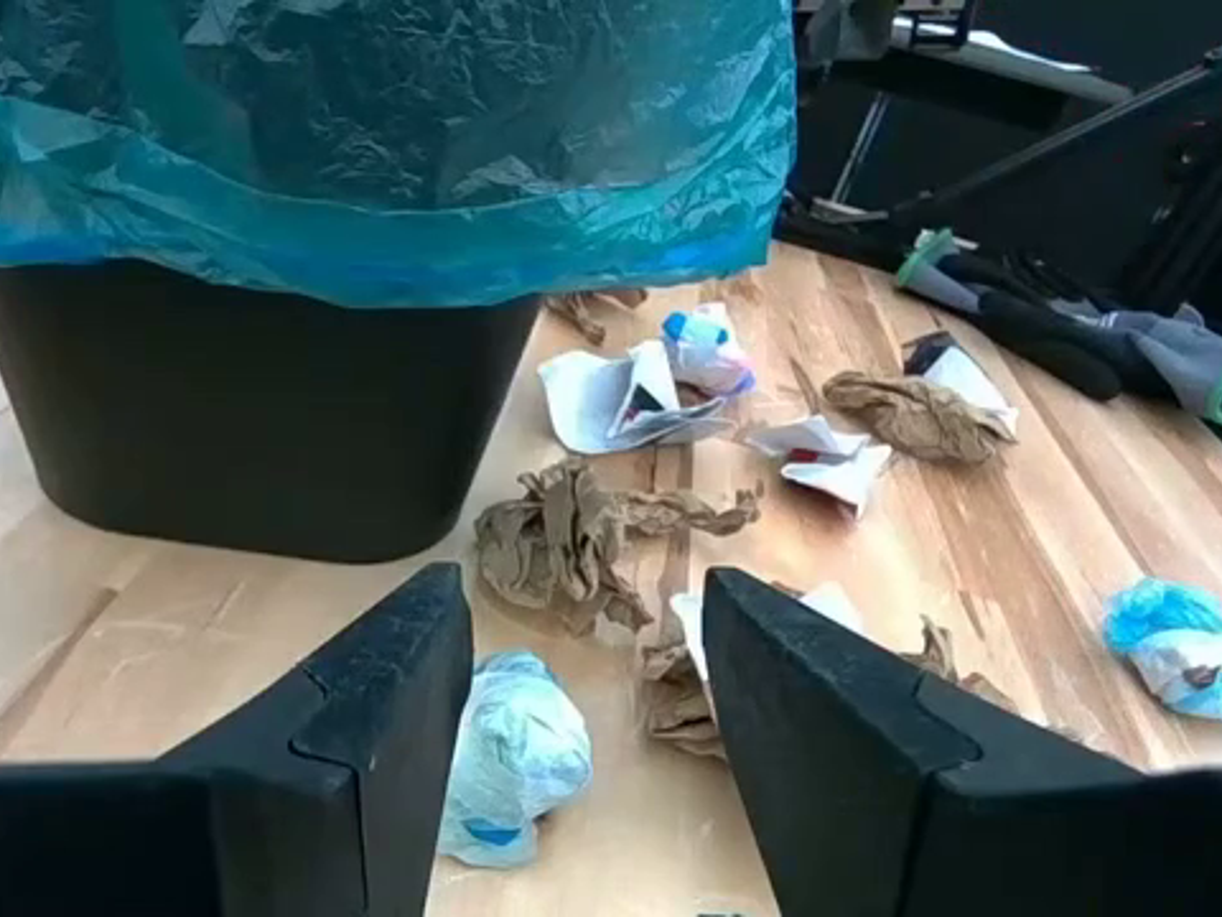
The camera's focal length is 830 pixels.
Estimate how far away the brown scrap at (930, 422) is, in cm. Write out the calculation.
Real size ≈ 8.9 cm
Edge pixels: (835, 375), (995, 455)
Size in pixels = √((995 - 835)² + (455 - 375)²) = 179 px
Depth = focal length · real size / size in pixels = 830 · 8.9 / 179 = 41.3 cm
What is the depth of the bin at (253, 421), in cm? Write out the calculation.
Real size ≈ 13.7 cm
Edge pixels: (8, 390), (487, 433)
Size in pixels = √((487 - 8)² + (433 - 390)²) = 481 px
Depth = focal length · real size / size in pixels = 830 · 13.7 / 481 = 23.6 cm
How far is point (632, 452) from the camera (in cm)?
35.3
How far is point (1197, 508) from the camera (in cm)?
43.8
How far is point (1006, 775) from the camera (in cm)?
5.7
